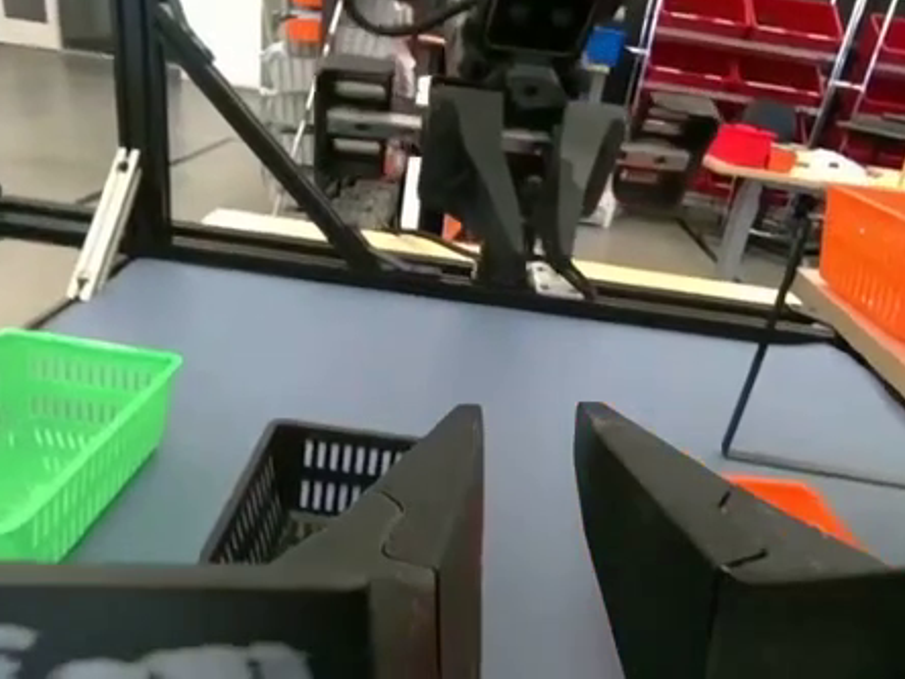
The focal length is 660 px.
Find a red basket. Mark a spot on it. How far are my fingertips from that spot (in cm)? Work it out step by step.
Where the fingertips would meet: at (527, 429), depth ≈ 10.9 cm
Red basket: at (797, 23), depth ≈ 345.3 cm
Ahead = object depth − fingertip depth = 345.3 − 10.9 = 334.4 cm
Right of the fingertips ≈ 175.3 cm
Down from the fingertips ≈ -156.5 cm
Straight-line distance = √(ahead² + right² + down²) = √(334.4² + 175.3² + (-156.5)²) = 408.7 cm
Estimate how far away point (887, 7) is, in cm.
346.1
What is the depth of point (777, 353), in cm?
61.4
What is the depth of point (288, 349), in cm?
49.2
